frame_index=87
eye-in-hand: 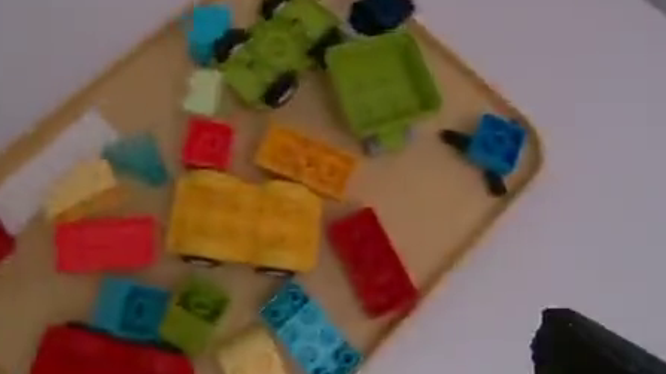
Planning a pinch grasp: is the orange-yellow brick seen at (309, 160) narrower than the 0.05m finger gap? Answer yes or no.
Yes.
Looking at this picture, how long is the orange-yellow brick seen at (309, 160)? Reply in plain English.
Best guess, 0.065m.
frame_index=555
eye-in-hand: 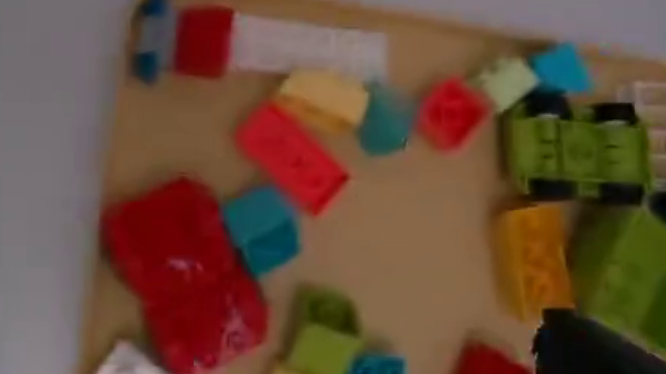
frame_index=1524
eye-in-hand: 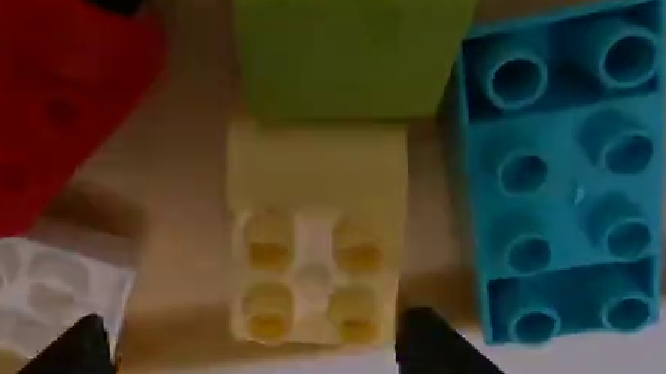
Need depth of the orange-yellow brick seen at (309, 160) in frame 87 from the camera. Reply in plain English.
It's roughly 0.394m from the lens.
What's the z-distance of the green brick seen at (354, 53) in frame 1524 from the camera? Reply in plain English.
The green brick seen at (354, 53) in frame 1524 sits about 0.085m away.
